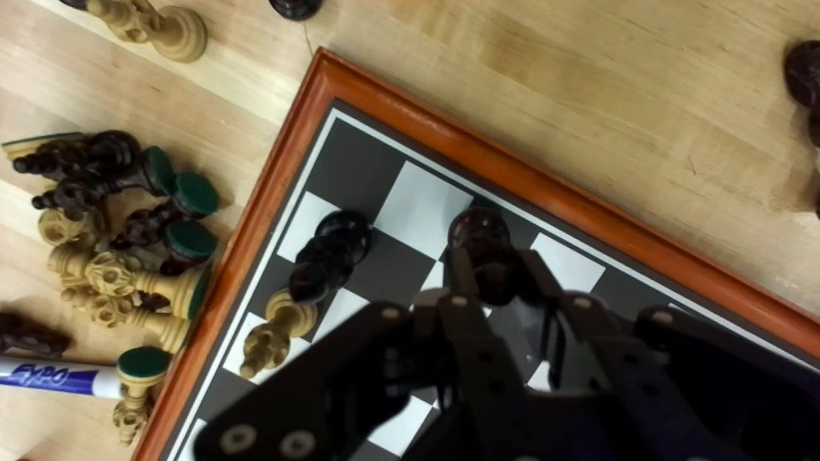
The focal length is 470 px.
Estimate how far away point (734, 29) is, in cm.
23.8
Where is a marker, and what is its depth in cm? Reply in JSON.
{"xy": [92, 380], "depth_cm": 28.2}
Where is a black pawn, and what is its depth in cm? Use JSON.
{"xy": [496, 277], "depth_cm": 16.1}
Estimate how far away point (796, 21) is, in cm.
23.6
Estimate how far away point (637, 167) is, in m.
0.256
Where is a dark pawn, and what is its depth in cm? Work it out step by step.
Location: (337, 248)
Edges: (307, 243), (350, 274)
Span in the image = √((350 − 307)² + (274 − 243)²) = 53 px
Real span ≈ 2.4 cm
Distance = focal length × real span ÷ span in the image = 470 × 2.4 ÷ 53 = 21.3 cm
